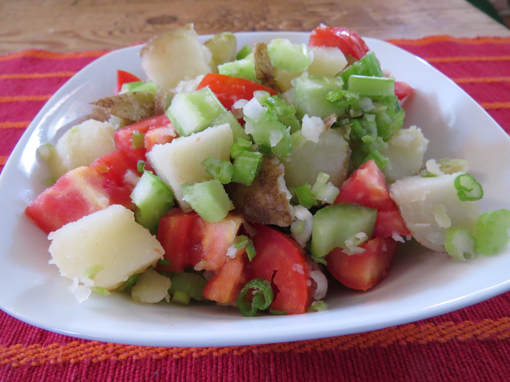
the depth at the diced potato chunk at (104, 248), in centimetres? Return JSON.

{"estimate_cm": 13.1}

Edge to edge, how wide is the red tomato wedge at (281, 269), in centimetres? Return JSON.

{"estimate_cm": 2.0}

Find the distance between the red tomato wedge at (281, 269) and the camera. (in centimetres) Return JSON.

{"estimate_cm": 14.1}

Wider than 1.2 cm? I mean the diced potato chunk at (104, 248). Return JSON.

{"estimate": true}

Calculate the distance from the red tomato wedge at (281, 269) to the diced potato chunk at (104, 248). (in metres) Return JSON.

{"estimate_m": 0.055}

